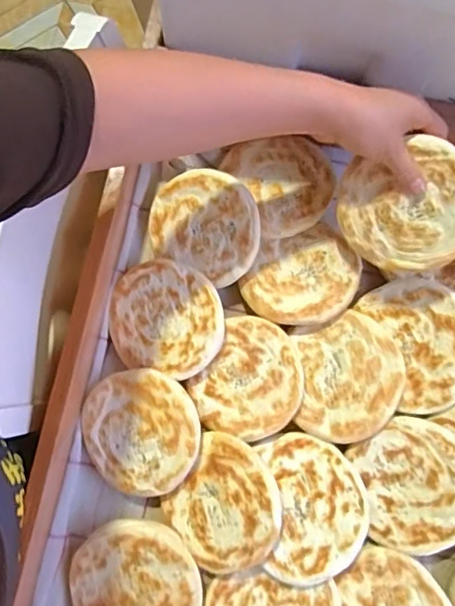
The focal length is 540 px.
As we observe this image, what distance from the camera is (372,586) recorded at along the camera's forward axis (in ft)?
1.76

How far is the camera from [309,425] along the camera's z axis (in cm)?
54.9

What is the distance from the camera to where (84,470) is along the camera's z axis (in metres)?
0.55

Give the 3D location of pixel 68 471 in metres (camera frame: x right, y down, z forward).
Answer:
(-0.159, 0.161, 0.533)

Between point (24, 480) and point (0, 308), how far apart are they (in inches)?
5.86

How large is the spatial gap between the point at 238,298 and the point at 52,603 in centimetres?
34.4

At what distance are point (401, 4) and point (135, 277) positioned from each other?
1.096ft

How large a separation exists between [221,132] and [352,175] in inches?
6.07

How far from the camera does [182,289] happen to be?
1.752 ft

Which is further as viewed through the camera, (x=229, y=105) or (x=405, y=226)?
(x=405, y=226)

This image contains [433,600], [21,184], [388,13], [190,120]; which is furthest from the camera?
[433,600]

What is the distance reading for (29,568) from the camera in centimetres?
50.9

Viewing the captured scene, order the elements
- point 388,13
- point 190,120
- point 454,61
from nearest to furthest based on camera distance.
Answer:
1. point 190,120
2. point 388,13
3. point 454,61

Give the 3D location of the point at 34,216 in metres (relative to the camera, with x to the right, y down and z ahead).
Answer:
(-0.177, -0.082, 0.472)

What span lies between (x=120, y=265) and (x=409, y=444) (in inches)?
13.13

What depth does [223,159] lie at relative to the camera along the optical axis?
0.58m

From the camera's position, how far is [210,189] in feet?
1.76

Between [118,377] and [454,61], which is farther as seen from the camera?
[118,377]

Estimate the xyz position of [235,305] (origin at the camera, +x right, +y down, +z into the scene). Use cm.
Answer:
(0.6, -0.2, 58.1)

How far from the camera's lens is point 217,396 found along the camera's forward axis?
0.55 m

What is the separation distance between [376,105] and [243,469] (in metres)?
0.34

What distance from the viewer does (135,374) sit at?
1.730 feet
